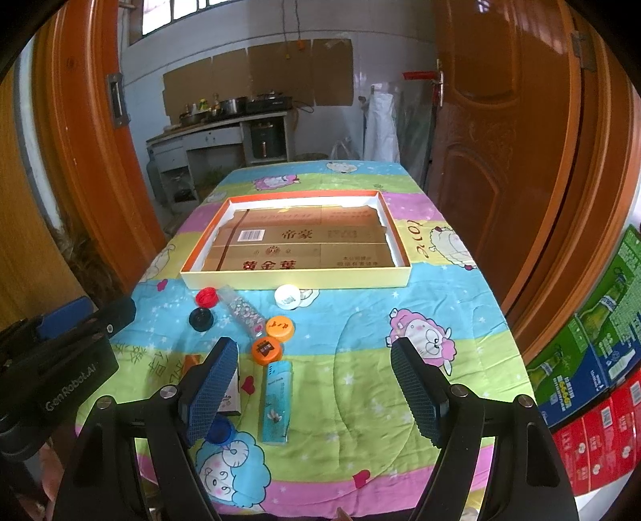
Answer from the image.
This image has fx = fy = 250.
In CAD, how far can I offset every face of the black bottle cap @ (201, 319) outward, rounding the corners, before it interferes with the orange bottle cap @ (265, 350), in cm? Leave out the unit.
6.5
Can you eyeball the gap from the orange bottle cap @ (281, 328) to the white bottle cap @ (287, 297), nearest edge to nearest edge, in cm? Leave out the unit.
2.1
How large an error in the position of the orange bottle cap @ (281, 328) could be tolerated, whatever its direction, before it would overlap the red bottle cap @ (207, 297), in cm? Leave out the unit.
8.1
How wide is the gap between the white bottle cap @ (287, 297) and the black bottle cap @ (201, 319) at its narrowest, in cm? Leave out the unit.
7.7
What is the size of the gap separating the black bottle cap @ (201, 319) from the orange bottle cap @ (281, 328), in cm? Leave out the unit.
6.8
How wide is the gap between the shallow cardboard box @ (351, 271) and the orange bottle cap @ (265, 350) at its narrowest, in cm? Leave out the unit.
7.4
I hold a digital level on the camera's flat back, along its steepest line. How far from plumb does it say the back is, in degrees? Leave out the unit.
39
